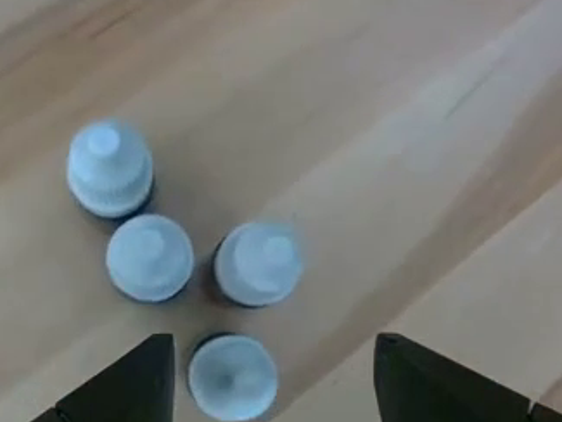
Input: Reading the image line by line, starting at the top like a page of text, which of the small bottle near x=109, y=165 or the white cap near x=232, y=369 comes earlier?
Output: The small bottle.
Input: If paint floods the photo upward from the bottom, does the small bottle near x=109, y=165 stay clear of it longer than the white cap near x=232, y=369?
Output: Yes.
Input: From the camera's perspective, is 'to the left of the white cap near x=232, y=369' a wrong description of where the small bottle near x=109, y=165 is?
Output: No.
Input: If the image's left-right axis were reversed, which side of the small bottle near x=109, y=165 would the white cap near x=232, y=369 be on: right or left?
Output: Left.
